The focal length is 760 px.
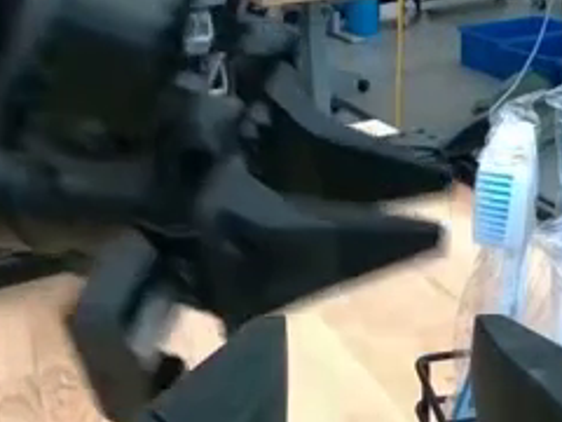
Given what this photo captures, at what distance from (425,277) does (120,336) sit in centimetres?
38.2

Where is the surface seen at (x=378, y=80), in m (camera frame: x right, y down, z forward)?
(0.484, -0.645, 3.745)

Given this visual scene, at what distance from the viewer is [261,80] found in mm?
292

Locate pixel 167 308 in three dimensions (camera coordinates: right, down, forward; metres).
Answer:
(-0.035, 0.030, 0.235)

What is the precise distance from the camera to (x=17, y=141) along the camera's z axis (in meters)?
0.26

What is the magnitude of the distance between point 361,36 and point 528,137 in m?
4.26

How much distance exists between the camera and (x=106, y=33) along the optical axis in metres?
0.23

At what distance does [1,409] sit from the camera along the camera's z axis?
0.46m

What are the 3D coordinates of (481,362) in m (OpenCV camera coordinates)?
(0.027, 0.020, 0.100)

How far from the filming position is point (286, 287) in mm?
249

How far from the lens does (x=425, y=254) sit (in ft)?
0.79

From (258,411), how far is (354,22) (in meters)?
4.47

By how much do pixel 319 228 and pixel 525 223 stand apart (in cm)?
7.1

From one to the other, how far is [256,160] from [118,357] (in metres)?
0.11

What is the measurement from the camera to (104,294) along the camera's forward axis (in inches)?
8.01

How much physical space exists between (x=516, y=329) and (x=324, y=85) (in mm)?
2683

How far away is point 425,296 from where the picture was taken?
530 mm

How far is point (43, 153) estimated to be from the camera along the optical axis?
25.4cm
